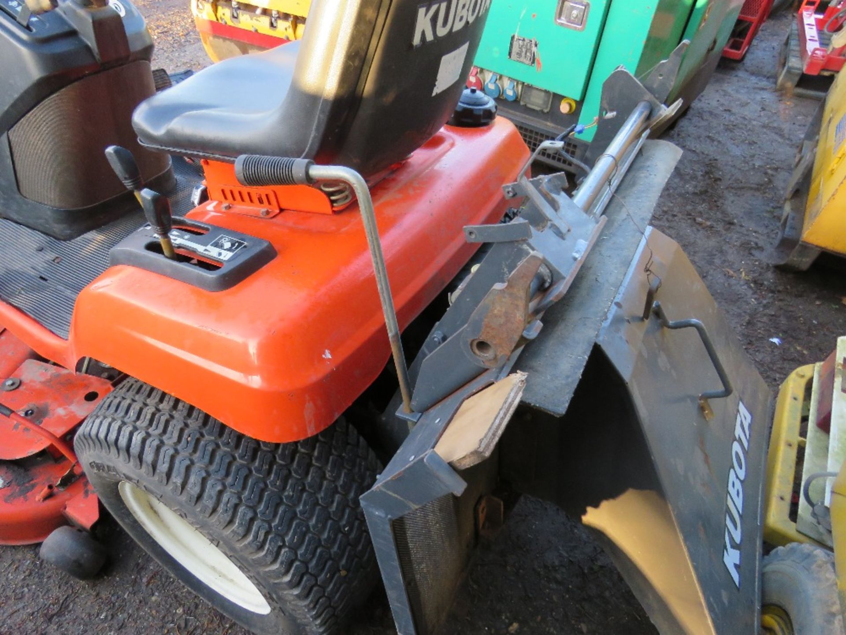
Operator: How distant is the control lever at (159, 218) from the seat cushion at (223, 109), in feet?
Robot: 1.1 ft
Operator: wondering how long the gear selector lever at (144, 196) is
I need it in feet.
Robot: 0.8 ft
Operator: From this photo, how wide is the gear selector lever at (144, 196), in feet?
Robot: 0.1 ft
